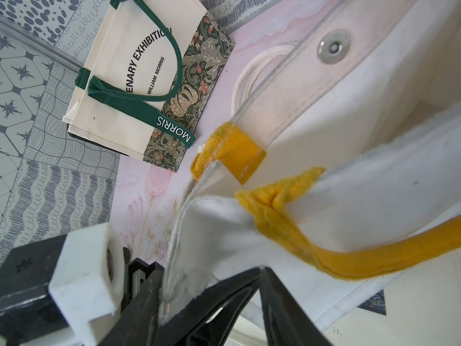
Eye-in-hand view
Question: How far should I advance the hand so its fingertips are level with the canvas bag seen at 136,60? No need to be exact.
Answer: 38 centimeters.

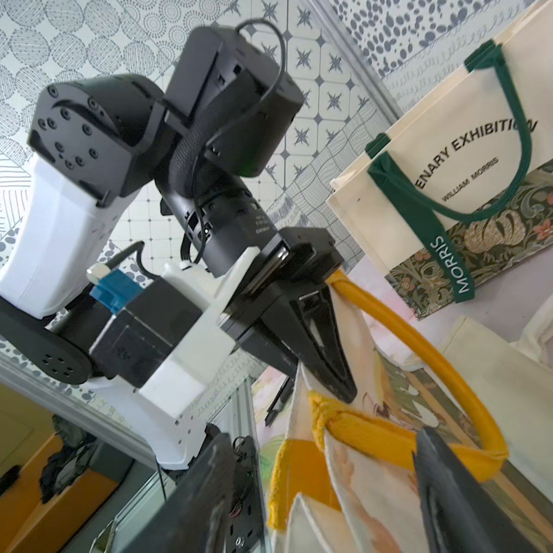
Question: How far should I advance the hand so its fingertips are level with the canvas bag seen at 449,171? No need to be exact.
Answer: 38 centimeters.

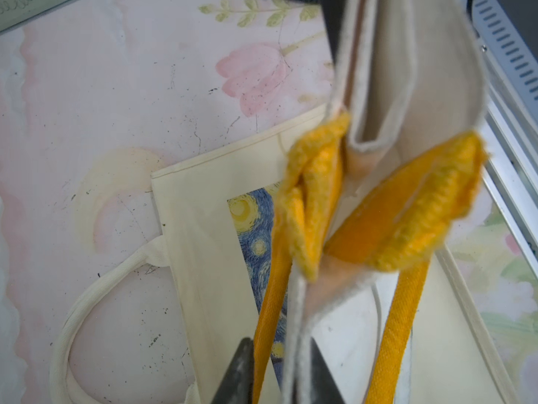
Question: How far should I advance the hand so its fingertips are level with the canvas bag seen at 253,158? No need to be exact.
Answer: 27 centimeters.

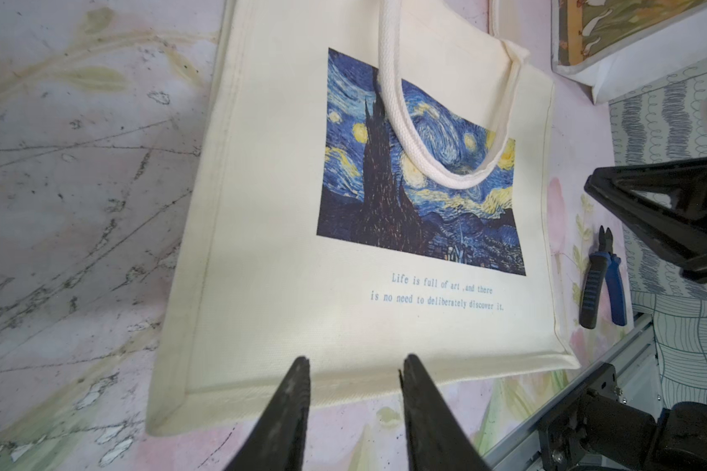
Question: How far should I advance the hand so its fingertips are level with the canvas bag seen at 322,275? No need to be exact.
Answer: 8 centimeters.

